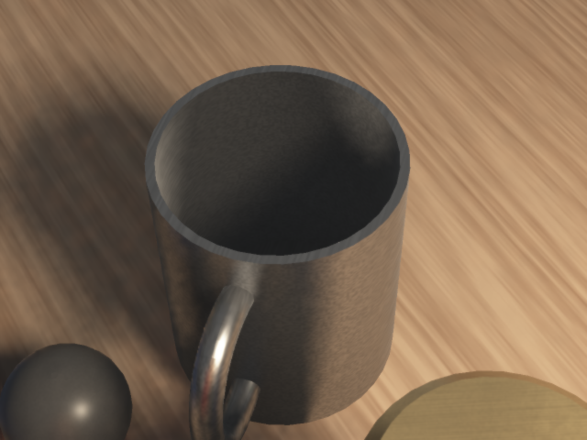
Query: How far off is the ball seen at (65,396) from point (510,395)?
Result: 6.0 inches
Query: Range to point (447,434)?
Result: 9.8 inches
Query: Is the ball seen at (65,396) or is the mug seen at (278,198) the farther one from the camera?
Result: The mug
